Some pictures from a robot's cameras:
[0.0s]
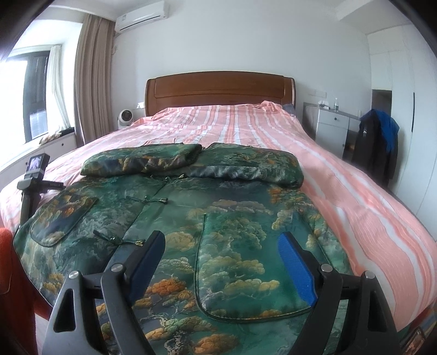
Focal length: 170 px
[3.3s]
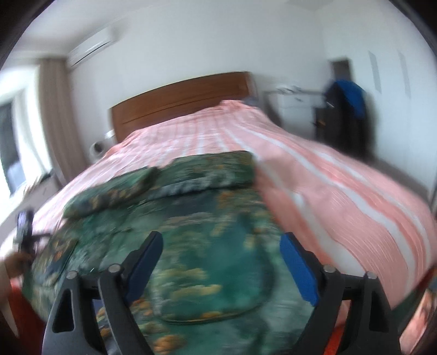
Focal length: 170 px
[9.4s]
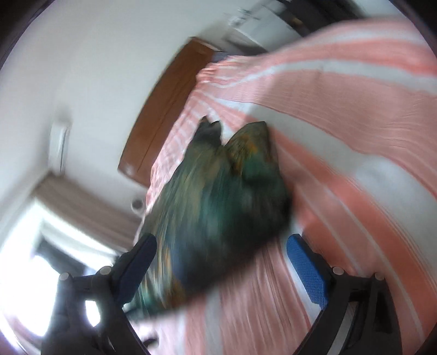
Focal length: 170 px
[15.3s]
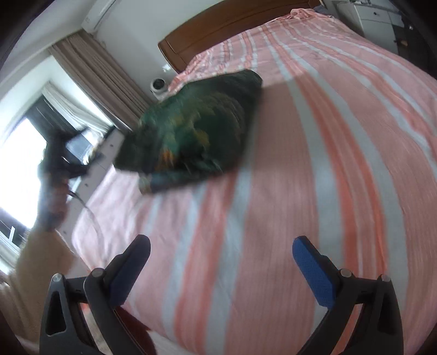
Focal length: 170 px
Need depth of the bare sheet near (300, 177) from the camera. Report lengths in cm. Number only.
17.4
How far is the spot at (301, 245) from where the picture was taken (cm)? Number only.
9.0
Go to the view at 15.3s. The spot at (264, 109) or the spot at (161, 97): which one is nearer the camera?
spot at (264, 109)
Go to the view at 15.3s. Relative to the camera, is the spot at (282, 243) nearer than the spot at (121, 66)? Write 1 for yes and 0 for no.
1
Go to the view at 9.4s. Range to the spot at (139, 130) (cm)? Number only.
172.5
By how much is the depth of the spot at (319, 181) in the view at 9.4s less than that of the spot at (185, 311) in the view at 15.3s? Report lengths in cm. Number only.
3.3
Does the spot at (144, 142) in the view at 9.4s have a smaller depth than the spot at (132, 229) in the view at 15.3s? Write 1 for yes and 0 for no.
0
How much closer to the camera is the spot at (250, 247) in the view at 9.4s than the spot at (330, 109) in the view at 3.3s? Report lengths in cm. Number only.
117.6
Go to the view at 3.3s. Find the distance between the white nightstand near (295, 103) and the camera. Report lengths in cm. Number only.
156.2
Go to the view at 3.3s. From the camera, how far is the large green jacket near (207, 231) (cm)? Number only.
23.3
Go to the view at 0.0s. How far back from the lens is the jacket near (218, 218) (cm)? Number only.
22.2
